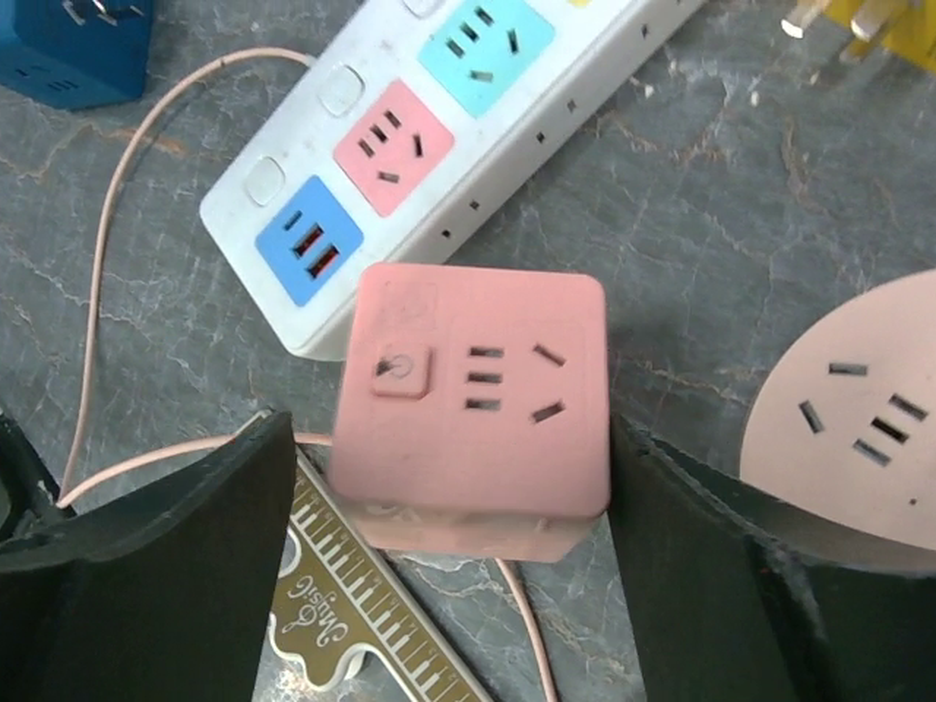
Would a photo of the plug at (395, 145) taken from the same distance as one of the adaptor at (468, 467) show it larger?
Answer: no
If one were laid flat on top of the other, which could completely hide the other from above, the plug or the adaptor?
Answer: the adaptor
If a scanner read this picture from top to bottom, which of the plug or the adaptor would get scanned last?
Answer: the adaptor
